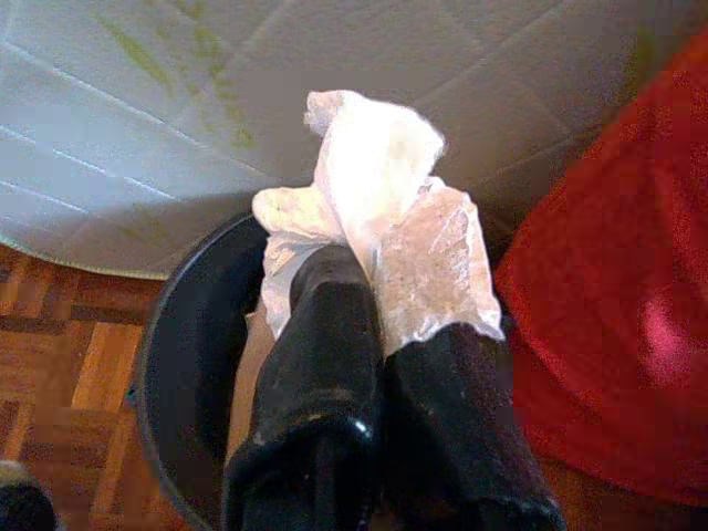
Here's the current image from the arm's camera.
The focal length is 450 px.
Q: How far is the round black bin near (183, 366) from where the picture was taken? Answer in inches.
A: roughly 15.6 inches
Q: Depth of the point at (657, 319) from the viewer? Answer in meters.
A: roughly 0.231 meters
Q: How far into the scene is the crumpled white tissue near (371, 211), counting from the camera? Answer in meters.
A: roughly 0.094 meters
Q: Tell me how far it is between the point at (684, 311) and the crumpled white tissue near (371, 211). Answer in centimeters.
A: roughly 19.9 centimeters
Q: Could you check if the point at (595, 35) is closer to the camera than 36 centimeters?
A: yes
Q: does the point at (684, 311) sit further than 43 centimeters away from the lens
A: no
